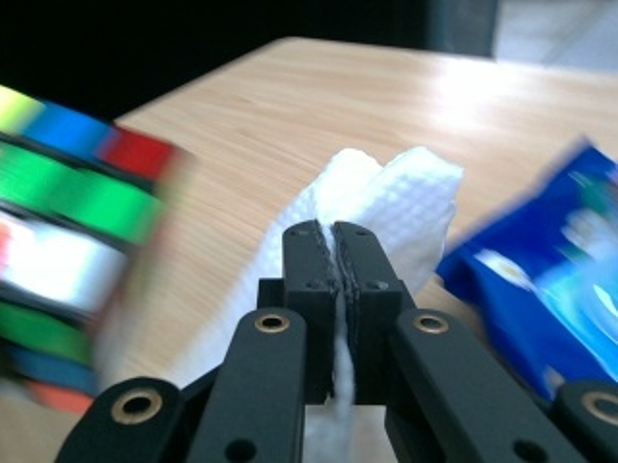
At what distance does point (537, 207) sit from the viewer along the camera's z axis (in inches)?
8.09

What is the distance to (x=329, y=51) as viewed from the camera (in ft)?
1.828

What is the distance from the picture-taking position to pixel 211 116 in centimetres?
45.0

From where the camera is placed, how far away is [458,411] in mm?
53

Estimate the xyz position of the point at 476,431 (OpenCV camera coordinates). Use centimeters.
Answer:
(2.0, 2.4, 5.1)

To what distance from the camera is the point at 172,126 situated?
0.448 m

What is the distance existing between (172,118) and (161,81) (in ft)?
2.514

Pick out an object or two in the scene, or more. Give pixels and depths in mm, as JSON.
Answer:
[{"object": "white wipe", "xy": [375, 199], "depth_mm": 127}, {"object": "cube", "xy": [18, 232], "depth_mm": 80}]

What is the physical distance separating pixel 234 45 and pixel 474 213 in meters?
1.200

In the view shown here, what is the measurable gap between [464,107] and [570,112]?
0.084m

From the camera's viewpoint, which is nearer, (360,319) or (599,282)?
(360,319)

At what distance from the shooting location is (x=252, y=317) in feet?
0.238

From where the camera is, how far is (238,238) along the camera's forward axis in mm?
291

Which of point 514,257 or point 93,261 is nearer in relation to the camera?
point 93,261

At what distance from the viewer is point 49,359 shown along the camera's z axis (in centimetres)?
8.6

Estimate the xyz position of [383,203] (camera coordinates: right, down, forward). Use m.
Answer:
(0.022, -0.008, 0.128)

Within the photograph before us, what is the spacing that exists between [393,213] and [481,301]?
0.080m

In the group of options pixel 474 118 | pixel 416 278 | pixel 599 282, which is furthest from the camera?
pixel 474 118
